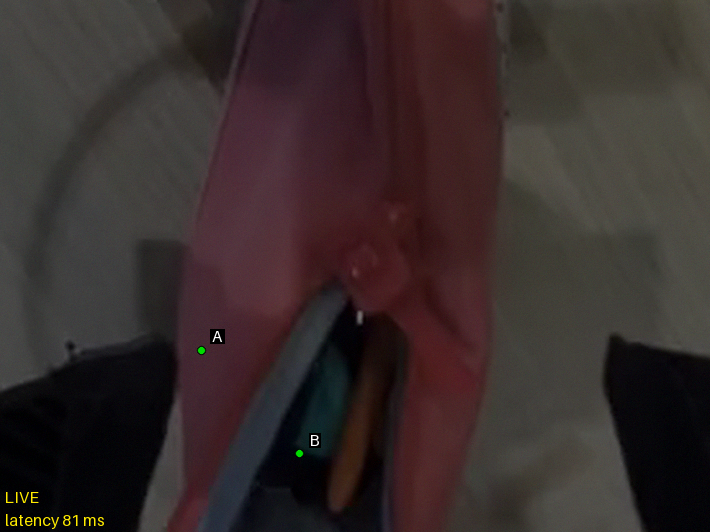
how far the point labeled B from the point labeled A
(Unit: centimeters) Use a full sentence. A string stretched from the point labeled B to the point labeled A would measure 6.5 cm.
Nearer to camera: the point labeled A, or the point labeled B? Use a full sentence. For the point labeled A versus the point labeled B, closer to the camera is the point labeled A.
